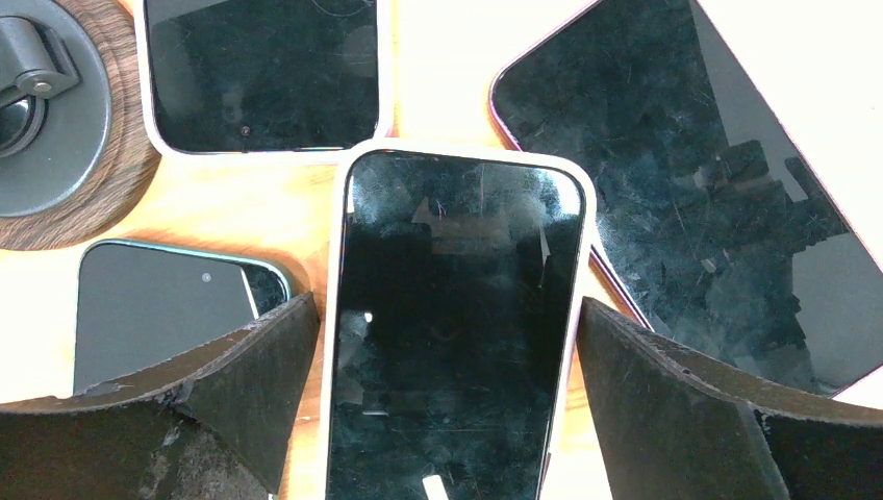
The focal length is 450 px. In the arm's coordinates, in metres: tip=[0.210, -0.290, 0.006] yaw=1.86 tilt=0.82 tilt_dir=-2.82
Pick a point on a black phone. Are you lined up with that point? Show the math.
Black phone: at (734, 257)
Spot straight below the gripper: (445, 307)
Offset right in the picture ≈ 0.089 m
Offset up in the picture ≈ 0.018 m
Picture right, in the arm's axes = (cos(yaw), sin(yaw)) = (cos(1.86), sin(1.86)) = (-0.285, 0.958)
Picture up, in the arm's axes = (-sin(yaw), cos(yaw)) = (-0.958, -0.285)
Move = offset right × picture right + offset up × picture up = 0.089 × (-0.285, 0.958) + 0.018 × (-0.958, -0.285) = (-0.043, 0.080) m
Target = tip + move = (0.210, -0.290) + (-0.043, 0.080) = (0.167, -0.210) m
Length of the move = √((-0.043)² + 0.080²) = 0.091 m
Lined up (within 0.02 m)? 0.091 ≥ 0.02, so no
